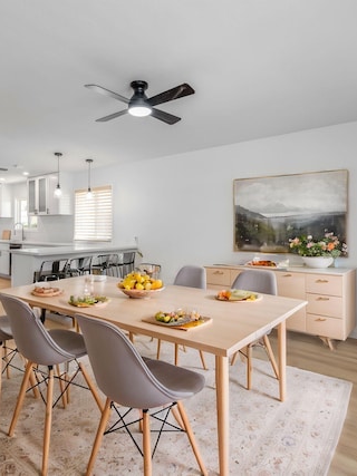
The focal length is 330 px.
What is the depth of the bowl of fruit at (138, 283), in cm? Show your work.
Endpoints: (117, 285), (163, 285)
True size: about 34.0 cm
Size in the image = 163 - 117 = 46 px
Distance = focal length * true size / size in the image = 330 * 34.0 / 46 = 243.9 cm
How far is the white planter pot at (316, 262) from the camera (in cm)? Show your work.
Endpoints: (301, 259), (334, 259)
True size: about 36.1 cm
Size in the image = 334 - 301 = 33 px
Distance = focal length * true size / size in the image = 330 * 36.1 / 33 = 361.0 cm
